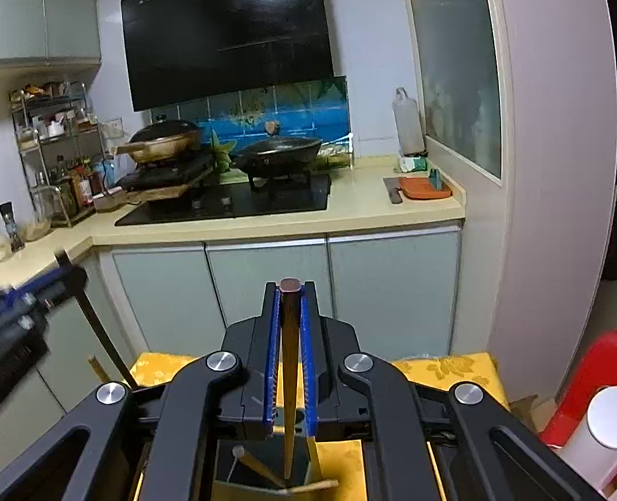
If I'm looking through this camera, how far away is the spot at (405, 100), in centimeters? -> 119.0 centimeters
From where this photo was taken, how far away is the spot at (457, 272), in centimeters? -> 99.4 centimeters
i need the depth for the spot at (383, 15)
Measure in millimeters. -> 1158 millimeters
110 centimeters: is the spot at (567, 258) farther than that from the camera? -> No
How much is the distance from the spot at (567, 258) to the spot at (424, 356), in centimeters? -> 62.2 centimeters
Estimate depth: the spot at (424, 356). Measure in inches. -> 45.0 inches
